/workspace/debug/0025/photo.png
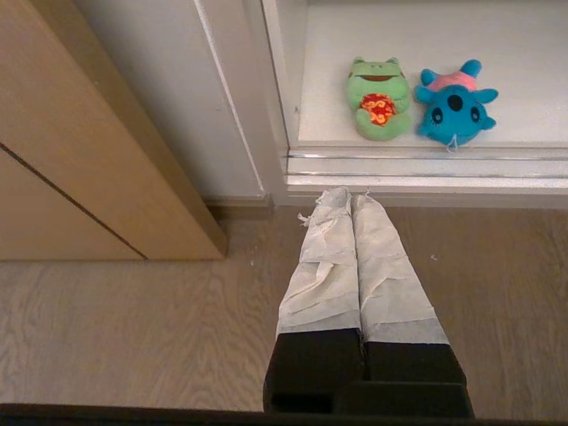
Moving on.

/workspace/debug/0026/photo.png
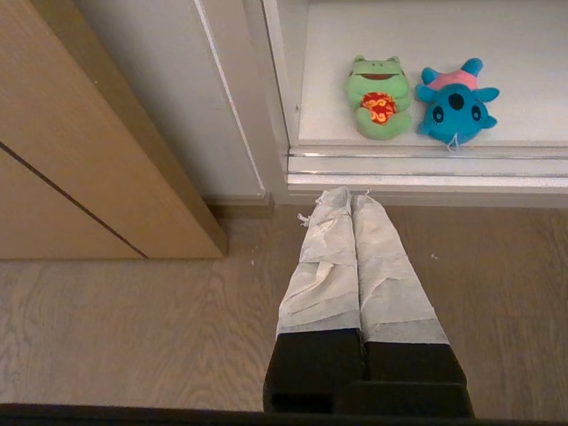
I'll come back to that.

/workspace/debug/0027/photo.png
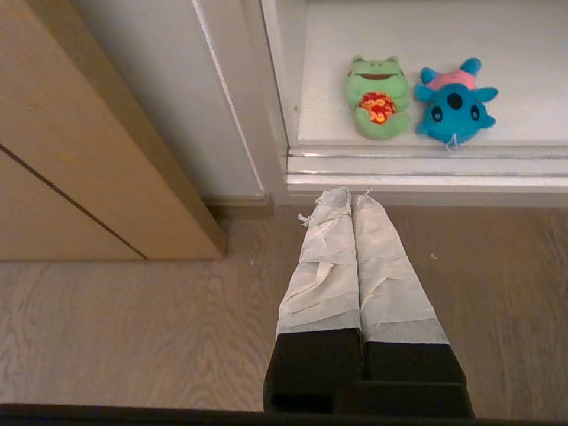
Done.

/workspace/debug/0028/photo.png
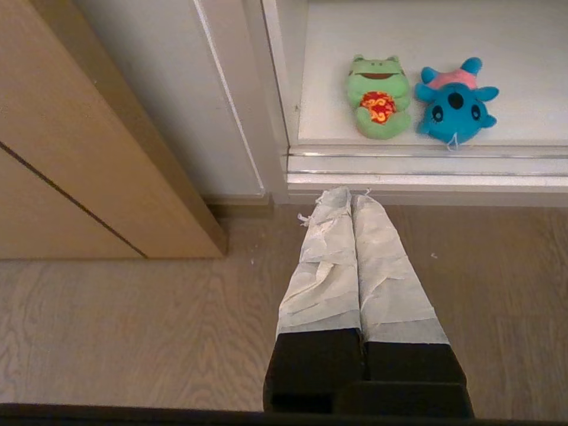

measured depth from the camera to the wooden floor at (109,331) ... 29.9 in
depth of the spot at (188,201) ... 22.7 in
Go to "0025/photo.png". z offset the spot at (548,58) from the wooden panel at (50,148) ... 14.9 in
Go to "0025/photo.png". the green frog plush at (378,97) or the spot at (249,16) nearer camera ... The spot at (249,16)
